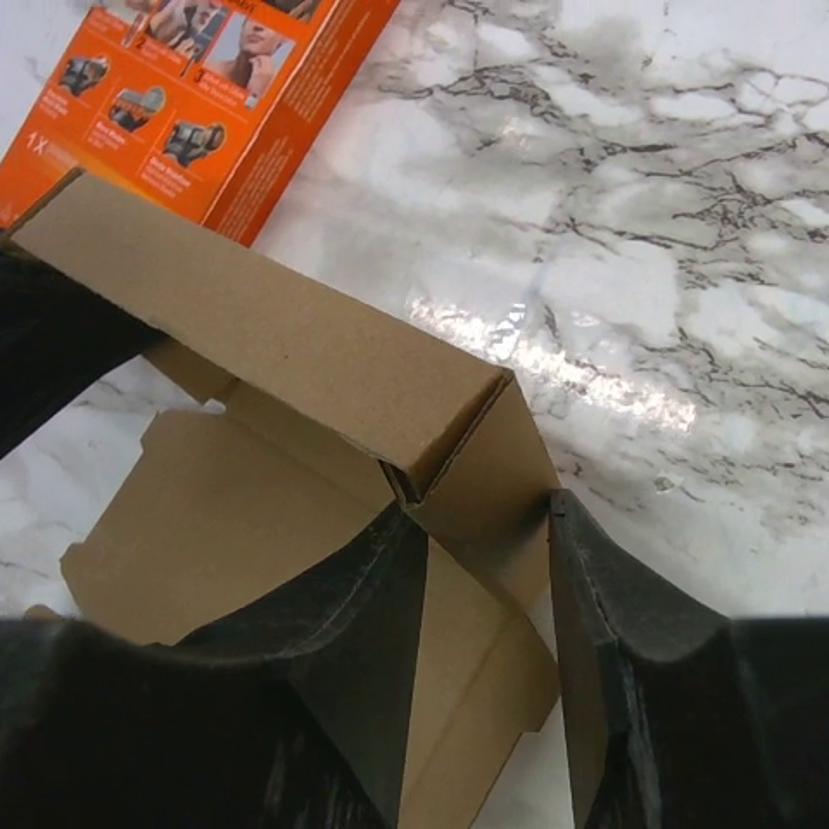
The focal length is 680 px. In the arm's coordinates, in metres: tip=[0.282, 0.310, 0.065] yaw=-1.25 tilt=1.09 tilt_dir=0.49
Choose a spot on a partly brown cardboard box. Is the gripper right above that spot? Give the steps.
Partly brown cardboard box: at (339, 396)
Going straight down, the gripper lands at: (486, 507)
Error right in the picture ≈ -0.010 m
Error up in the picture ≈ 0.016 m
Picture right, in the arm's axes = (cos(yaw), sin(yaw)) = (cos(-1.25), sin(-1.25)) = (0.315, -0.949)
Picture up, in the arm's axes = (-sin(yaw), cos(yaw)) = (0.949, 0.315)
Move = error right · picture right + error up · picture up = -0.010 · (0.315, -0.949) + 0.016 · (0.949, 0.315) = (0.012, 0.015) m
Target = tip + move = (0.282, 0.310) + (0.012, 0.015) = (0.294, 0.325) m
Distance to move = √(0.012² + 0.015²) = 0.019 m
Lined up (within 0.02 m)? 0.019 < 0.02, so yes
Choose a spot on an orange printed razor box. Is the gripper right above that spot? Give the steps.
Orange printed razor box: at (192, 102)
Going straight down, the gripper lands at: (486, 507)
Error right in the picture ≈ -0.110 m
Error up in the picture ≈ 0.138 m
Picture right, in the arm's axes = (cos(yaw), sin(yaw)) = (cos(-1.25), sin(-1.25)) = (0.315, -0.949)
Picture up, in the arm's axes = (-sin(yaw), cos(yaw)) = (0.949, 0.315)
Move = error right · picture right + error up · picture up = -0.110 · (0.315, -0.949) + 0.138 · (0.949, 0.315) = (0.096, 0.148) m
Target = tip + move = (0.282, 0.310) + (0.096, 0.148) = (0.378, 0.458) m
Distance to move = √(0.096² + 0.148²) = 0.176 m
Lined up (within 0.02 m)? 0.176 ≥ 0.02, so no
